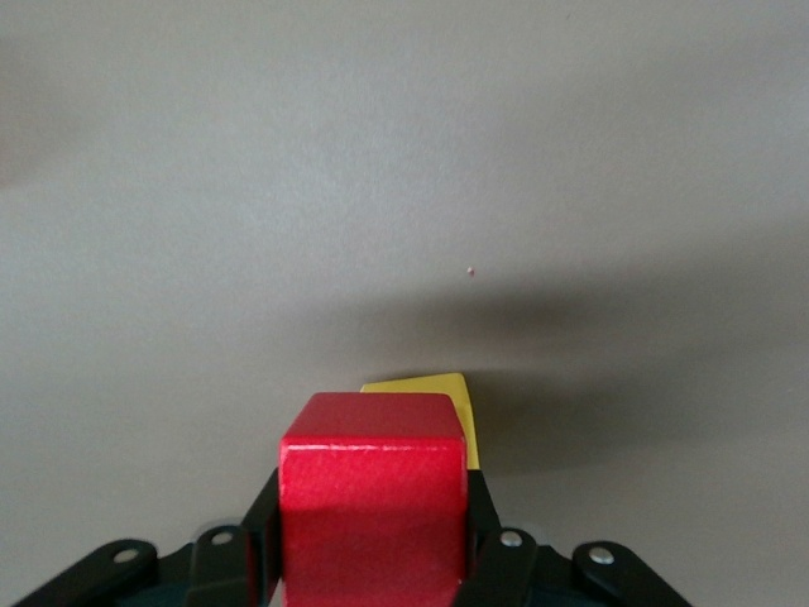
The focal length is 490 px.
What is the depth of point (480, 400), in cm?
24.0
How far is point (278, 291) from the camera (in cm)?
23.5
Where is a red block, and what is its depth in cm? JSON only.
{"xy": [372, 468], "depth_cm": 12.8}
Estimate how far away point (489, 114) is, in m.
0.222
